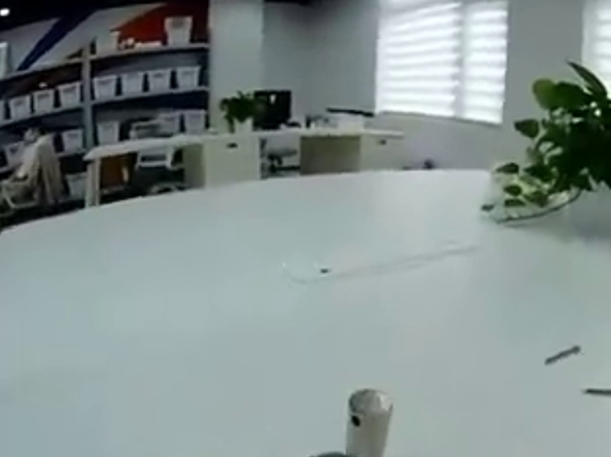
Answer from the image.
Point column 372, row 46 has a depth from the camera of 4.16 meters.
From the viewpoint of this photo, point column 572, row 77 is 2.18 meters away.
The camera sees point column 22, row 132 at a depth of 4.06 meters.
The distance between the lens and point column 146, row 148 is 2.88 meters.
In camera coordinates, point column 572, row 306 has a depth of 0.40 meters.
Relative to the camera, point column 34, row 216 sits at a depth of 3.37 meters.
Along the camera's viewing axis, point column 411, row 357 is 0.31 meters out.
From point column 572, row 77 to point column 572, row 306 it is 2.54 meters.
